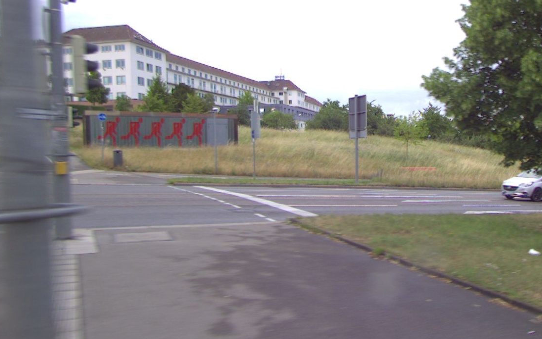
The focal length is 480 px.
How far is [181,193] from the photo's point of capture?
14750 mm

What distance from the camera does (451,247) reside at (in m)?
6.99

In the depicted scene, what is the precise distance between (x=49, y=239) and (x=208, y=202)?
547cm

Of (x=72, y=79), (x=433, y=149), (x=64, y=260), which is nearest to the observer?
(x=64, y=260)

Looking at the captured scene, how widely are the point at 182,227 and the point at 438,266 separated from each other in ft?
15.1

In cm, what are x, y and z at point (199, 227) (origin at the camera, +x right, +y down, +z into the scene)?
(-123, 99, 881)

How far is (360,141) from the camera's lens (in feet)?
148

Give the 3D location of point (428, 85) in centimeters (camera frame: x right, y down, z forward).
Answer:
(351, -181, 1040)

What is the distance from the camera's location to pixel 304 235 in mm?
8083

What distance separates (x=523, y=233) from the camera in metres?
8.32

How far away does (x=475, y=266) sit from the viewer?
581 cm

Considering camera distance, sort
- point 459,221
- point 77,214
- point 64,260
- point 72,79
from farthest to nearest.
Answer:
point 77,214 → point 459,221 → point 72,79 → point 64,260

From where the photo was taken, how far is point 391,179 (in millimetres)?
27851

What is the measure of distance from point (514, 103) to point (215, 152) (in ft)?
89.9

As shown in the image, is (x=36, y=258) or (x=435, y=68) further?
(x=435, y=68)

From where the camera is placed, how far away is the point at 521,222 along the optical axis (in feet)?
32.3

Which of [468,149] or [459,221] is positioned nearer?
[459,221]

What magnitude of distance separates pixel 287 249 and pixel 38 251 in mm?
3248

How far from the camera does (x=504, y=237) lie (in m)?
7.69

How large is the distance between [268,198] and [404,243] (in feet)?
25.8

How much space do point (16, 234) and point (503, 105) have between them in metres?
9.11

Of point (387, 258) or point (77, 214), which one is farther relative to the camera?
point (77, 214)

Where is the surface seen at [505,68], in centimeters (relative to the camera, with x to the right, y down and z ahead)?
(530, -221, 1033)
